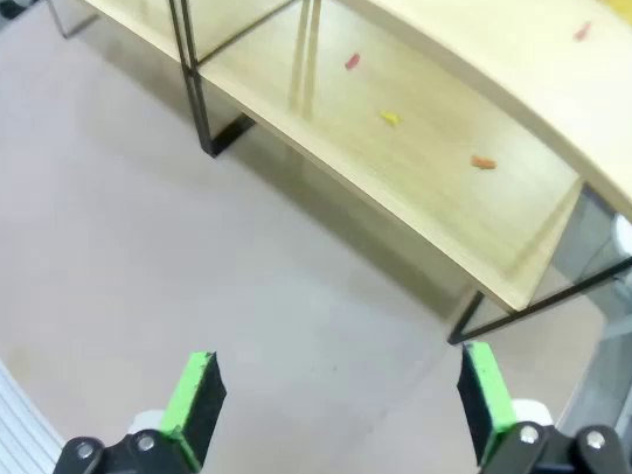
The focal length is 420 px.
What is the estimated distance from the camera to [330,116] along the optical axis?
1.308 ft

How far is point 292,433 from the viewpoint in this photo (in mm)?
441

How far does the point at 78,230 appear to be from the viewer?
50.2 cm

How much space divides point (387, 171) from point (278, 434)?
0.308m

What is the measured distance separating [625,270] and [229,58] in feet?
1.336

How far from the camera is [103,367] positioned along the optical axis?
1.461 ft

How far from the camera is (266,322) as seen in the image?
485 mm

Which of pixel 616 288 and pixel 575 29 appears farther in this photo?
pixel 616 288

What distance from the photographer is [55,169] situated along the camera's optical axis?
1.736 ft

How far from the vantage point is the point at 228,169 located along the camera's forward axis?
1.806ft

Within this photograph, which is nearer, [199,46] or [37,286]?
[199,46]

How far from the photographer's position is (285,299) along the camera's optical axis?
49.6cm

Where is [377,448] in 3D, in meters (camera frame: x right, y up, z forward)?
(0.070, -0.243, 0.441)

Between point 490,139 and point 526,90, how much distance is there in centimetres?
21.6

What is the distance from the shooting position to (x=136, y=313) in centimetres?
47.2

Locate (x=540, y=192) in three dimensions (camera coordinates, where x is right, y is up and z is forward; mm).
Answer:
(229, 46, 391)

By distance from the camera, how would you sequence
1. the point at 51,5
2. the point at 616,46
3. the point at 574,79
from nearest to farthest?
the point at 574,79 → the point at 616,46 → the point at 51,5

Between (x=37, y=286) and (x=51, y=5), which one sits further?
(x=51, y=5)

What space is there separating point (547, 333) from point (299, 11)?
1.716ft

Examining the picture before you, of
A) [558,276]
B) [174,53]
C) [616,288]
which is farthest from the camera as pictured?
[616,288]

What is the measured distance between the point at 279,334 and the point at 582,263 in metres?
1.366

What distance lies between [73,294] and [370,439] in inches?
15.86

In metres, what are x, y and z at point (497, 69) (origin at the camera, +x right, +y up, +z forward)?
(0.099, 0.092, 0.205)
